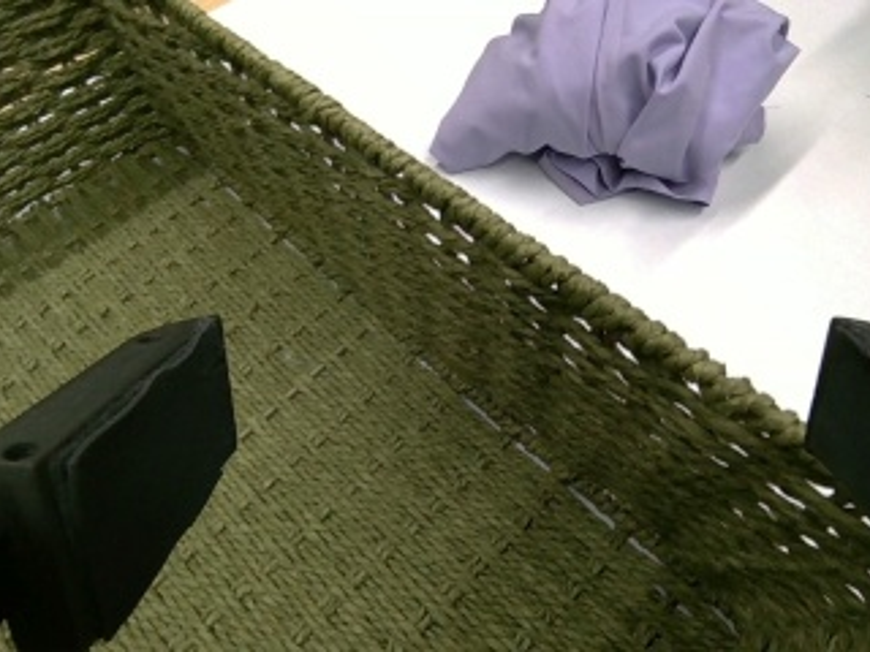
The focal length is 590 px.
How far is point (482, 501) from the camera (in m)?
0.22
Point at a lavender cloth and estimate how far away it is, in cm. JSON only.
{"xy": [621, 88], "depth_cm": 25.4}
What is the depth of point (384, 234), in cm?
19.3
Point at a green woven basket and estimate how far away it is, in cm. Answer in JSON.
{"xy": [512, 482], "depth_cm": 22.6}
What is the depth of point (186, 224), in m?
0.30
